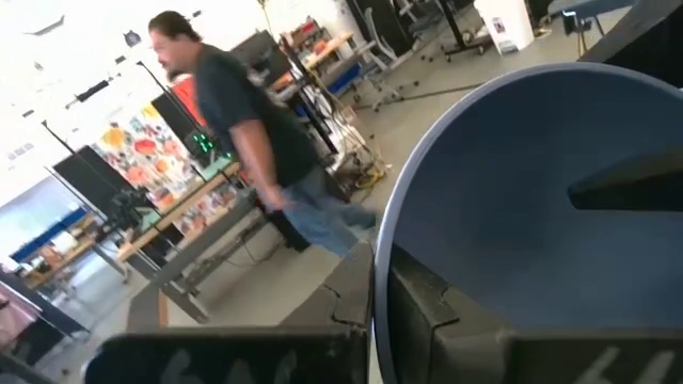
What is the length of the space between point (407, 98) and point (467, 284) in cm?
459.5

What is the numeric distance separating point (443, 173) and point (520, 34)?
4275 mm

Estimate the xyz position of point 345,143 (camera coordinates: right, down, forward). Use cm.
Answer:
(0.7, -55.2, 366.9)

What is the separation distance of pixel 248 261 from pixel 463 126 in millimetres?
3235

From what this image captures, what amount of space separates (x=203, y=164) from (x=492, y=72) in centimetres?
308.2

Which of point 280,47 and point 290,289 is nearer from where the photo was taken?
point 290,289

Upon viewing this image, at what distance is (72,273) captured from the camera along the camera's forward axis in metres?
3.596

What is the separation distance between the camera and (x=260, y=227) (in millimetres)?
2983

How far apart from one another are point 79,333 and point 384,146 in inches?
139.84

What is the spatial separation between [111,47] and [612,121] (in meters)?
4.809

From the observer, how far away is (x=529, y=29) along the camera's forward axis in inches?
138.86

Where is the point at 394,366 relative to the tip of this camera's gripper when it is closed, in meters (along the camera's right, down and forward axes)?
(0.002, 0.022, -0.026)

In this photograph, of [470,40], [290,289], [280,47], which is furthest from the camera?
[470,40]

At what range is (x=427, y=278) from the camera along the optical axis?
3.04 inches

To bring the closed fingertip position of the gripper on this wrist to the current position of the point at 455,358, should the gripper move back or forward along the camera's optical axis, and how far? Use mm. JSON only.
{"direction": "back", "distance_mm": 60}

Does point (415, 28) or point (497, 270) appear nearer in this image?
point (497, 270)

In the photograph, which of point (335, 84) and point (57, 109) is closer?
point (57, 109)

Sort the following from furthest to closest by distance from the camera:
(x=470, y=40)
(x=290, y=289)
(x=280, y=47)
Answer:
(x=470, y=40) > (x=280, y=47) > (x=290, y=289)

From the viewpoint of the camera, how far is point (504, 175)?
5.31 inches

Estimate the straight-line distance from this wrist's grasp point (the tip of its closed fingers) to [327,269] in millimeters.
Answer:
2341

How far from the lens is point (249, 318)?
2.453m

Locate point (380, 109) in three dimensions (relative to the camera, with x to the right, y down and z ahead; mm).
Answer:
(497, -1195, 4791)

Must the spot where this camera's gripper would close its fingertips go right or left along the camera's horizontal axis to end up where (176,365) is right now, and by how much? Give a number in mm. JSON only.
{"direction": "left", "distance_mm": 28}

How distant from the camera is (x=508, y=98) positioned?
116mm

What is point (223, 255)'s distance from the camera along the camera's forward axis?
2.840 meters

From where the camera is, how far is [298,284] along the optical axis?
2452mm

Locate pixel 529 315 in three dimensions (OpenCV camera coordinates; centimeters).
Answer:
(7.5, 4.9, 13.9)
